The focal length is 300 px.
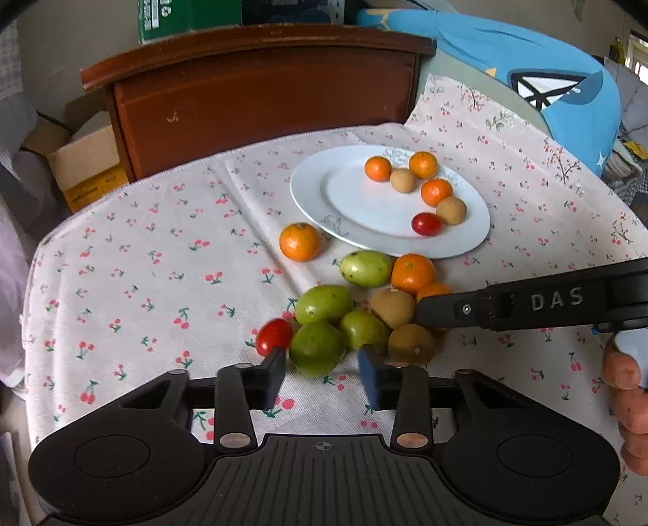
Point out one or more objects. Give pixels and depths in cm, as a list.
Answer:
- green fruit (317, 348): 15.6 cm
- brown wooden cabinet (259, 93): 31.8 cm
- white plate (308, 190): 28.0 cm
- single orange (300, 242): 22.0 cm
- red tomato (274, 336): 17.1 cm
- cherry-print cloth (142, 263): 22.5 cm

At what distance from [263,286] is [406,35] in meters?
0.407

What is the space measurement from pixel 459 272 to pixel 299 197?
0.505 ft

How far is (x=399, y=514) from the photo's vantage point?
0.129ft

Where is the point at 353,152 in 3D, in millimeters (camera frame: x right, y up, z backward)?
(35, 155, -343)

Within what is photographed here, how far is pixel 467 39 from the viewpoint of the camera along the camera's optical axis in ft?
0.969

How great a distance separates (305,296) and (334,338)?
1.43 inches

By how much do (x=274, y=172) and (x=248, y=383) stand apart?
0.276 m

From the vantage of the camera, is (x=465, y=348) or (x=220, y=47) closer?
(x=465, y=348)

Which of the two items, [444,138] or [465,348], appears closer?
[465,348]

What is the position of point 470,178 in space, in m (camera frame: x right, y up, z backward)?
(0.194, 0.134, -0.352)

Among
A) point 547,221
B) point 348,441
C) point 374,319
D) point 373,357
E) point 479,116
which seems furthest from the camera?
point 479,116

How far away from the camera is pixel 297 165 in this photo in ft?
1.002

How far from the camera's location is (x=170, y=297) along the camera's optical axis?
0.203 metres

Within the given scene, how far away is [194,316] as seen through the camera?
0.193m

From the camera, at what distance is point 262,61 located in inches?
11.26

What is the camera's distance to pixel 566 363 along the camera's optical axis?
168mm

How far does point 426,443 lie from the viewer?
0.194 feet
